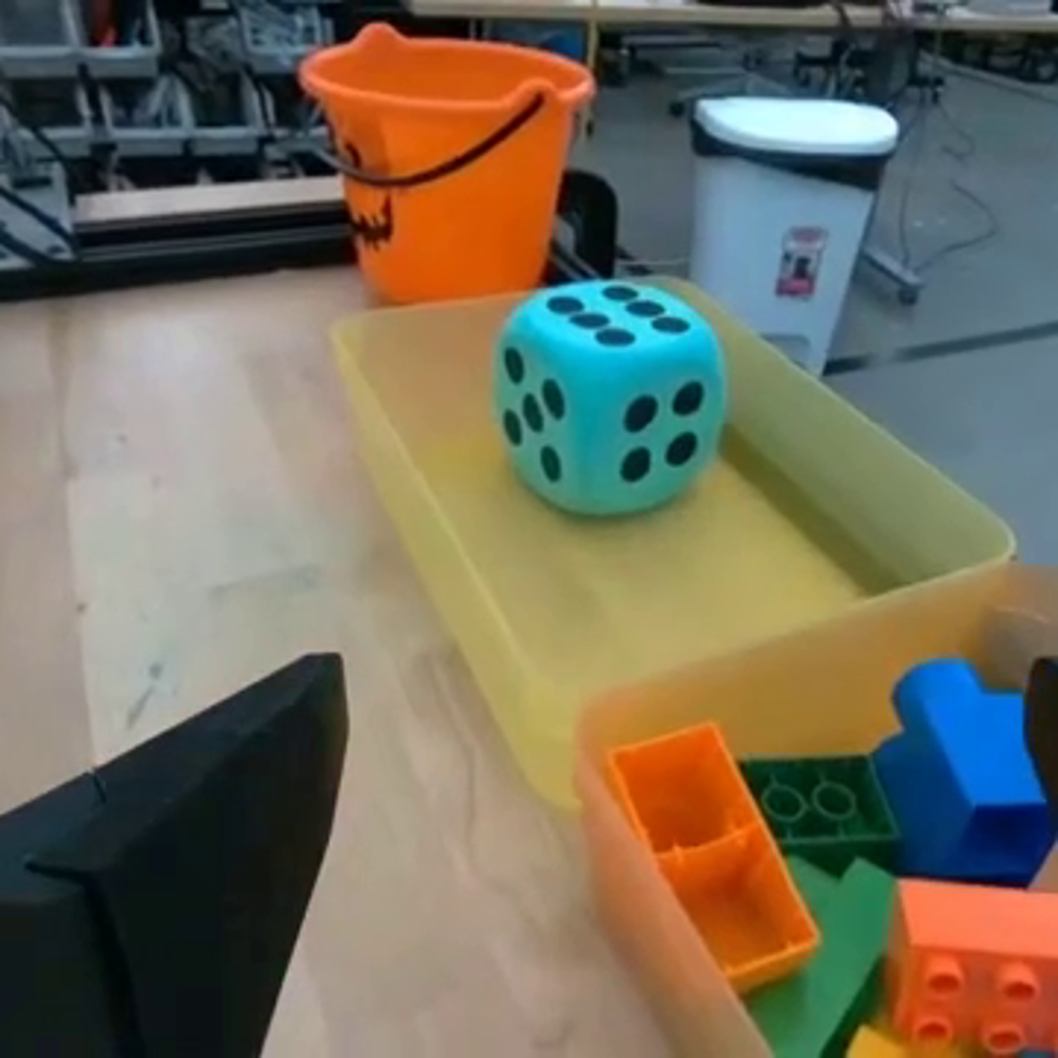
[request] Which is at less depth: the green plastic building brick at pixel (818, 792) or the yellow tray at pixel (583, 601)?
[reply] The green plastic building brick
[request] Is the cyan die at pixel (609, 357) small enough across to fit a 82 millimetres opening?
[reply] No
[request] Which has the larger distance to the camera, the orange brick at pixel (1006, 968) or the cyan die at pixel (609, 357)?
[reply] The cyan die
